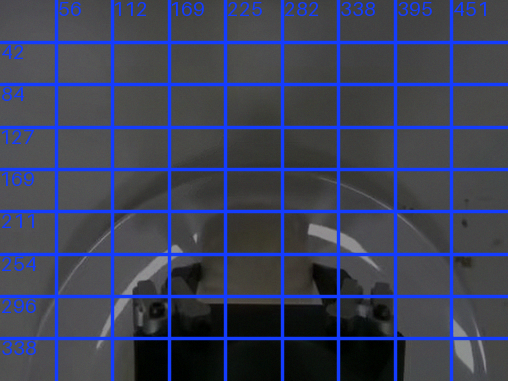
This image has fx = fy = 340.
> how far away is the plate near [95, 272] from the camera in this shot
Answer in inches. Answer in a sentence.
Its depth is about 8.7 inches.
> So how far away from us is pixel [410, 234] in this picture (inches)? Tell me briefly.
10.2 inches, roughly.
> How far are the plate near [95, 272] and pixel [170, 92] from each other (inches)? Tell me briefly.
approx 5.4 inches
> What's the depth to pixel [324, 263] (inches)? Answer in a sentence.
The depth is 9.9 inches.
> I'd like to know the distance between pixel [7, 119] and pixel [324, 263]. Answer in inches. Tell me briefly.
About 9.9 inches.
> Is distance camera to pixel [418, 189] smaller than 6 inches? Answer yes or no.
no
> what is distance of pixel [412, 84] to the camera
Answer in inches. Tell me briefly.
Maybe 10.5 inches.
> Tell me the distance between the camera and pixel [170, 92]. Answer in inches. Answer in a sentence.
That's 9.7 inches.
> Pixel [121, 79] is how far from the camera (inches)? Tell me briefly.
Around 9.6 inches.
